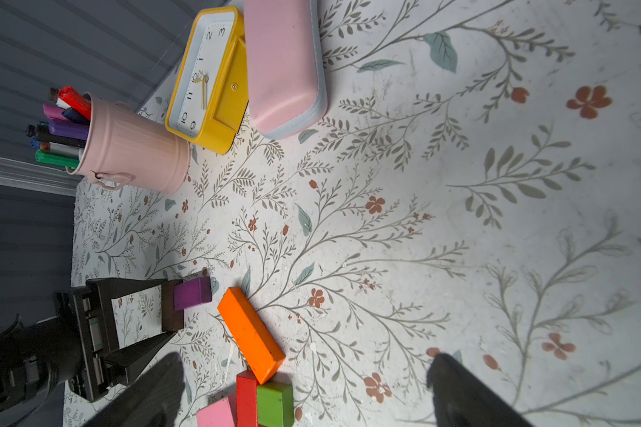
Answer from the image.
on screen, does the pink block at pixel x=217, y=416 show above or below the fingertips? below
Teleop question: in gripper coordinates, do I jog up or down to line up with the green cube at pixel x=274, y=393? down
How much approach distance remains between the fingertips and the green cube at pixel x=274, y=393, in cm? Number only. 7.2
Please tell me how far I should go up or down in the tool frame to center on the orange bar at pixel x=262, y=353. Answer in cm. down 11.7
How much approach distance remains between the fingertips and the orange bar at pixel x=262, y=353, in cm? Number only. 9.6
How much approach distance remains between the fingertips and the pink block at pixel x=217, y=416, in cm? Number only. 8.5
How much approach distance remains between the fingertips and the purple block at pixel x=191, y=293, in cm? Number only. 17.5
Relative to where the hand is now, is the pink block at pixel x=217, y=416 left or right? left
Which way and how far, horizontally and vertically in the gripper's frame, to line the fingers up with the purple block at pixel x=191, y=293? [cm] left 14.5; down 12.1
